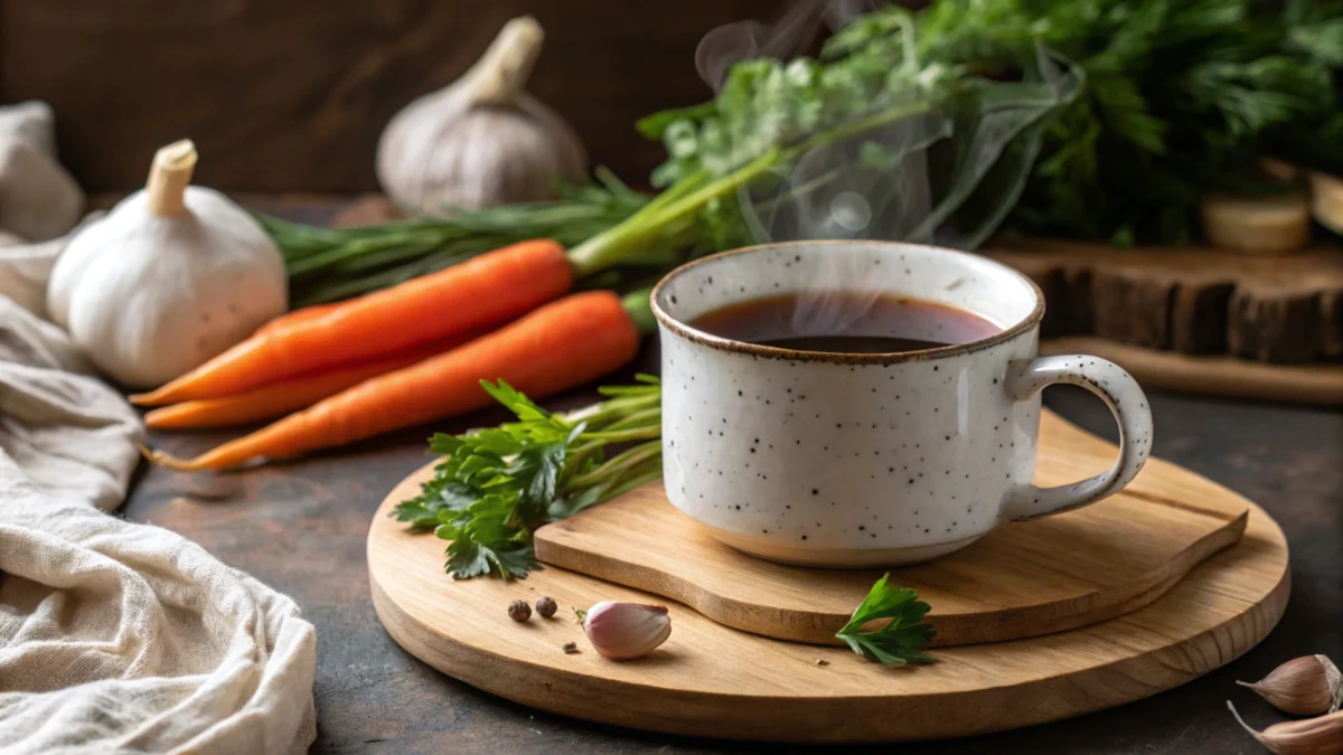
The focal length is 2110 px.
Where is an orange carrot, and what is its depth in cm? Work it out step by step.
Location: (451, 380)
Edges: (153, 461), (632, 324)
Apparent size = √((632 - 153)² + (461 - 324)²) = 498 px
True size ≈ 17.2 cm
Distance from the camera = focal length · true size / apparent size = 2110 · 17.2 / 498 = 72.9 cm
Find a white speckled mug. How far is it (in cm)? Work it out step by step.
Location: (866, 412)
Edges: (665, 399), (1148, 427)
Apparent size = √((1148 - 665)² + (427 - 399)²) = 484 px
True size ≈ 12.0 cm
Distance from the camera = focal length · true size / apparent size = 2110 · 12.0 / 484 = 52.3 cm
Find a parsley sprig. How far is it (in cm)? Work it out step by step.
Location: (535, 474)
Edges: (414, 528), (660, 409)
Apparent size = √((660 - 414)² + (528 - 409)²) = 273 px
True size ≈ 7.6 cm
Distance from the camera = focal length · true size / apparent size = 2110 · 7.6 / 273 = 58.7 cm
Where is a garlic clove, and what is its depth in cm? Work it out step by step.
Location: (626, 629)
Edges: (583, 629), (670, 628)
Apparent size = √((670 - 583)² + (629 - 628)²) = 87 px
True size ≈ 2.1 cm
Distance from the camera = focal length · true size / apparent size = 2110 · 2.1 / 87 = 50.9 cm
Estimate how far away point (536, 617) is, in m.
0.530
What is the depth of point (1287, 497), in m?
0.642
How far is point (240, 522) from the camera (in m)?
0.629
